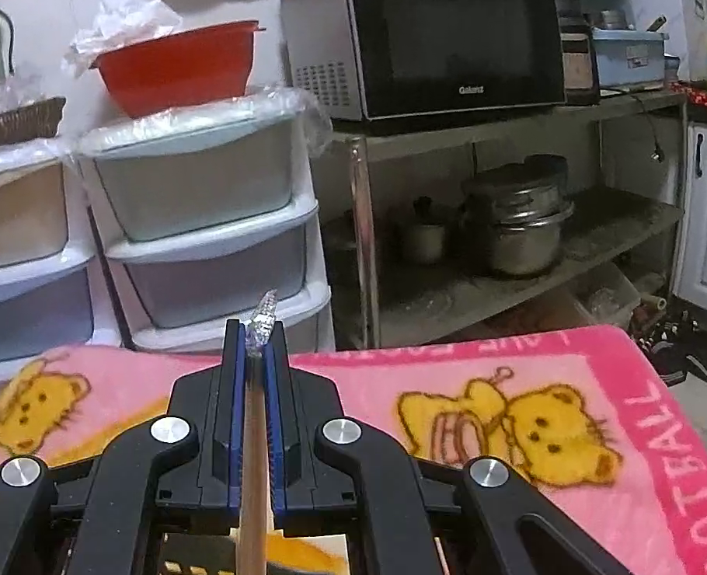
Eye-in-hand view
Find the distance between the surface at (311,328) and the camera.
roughly 32.3 in

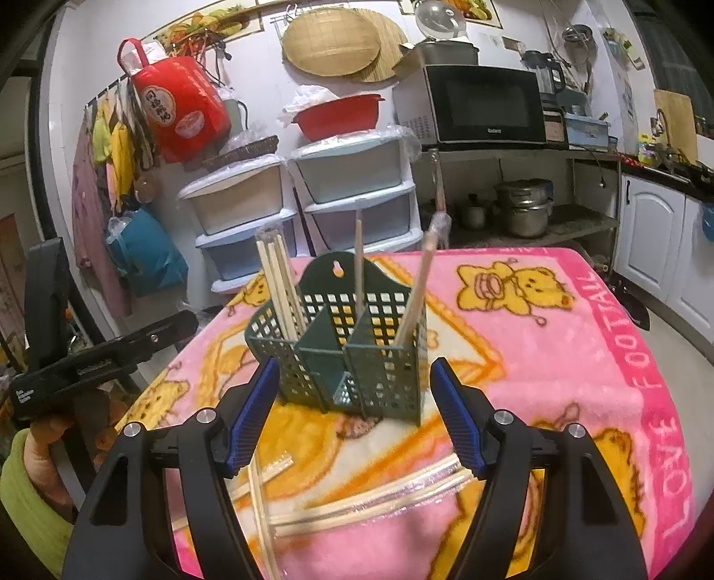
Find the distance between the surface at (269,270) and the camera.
roughly 12.0 in

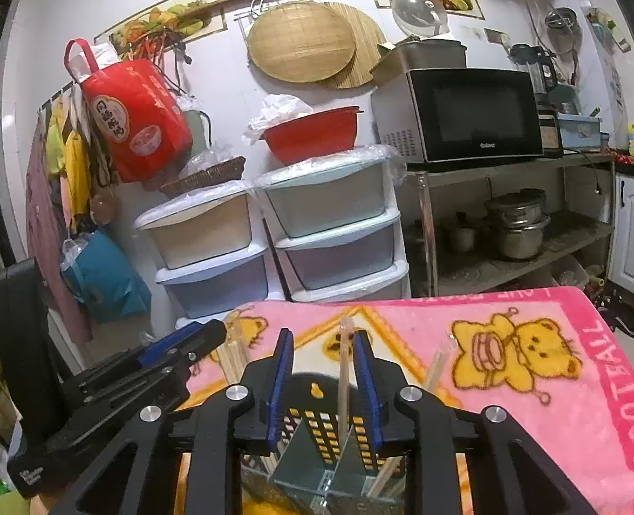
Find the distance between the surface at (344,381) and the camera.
roughly 7.6 in

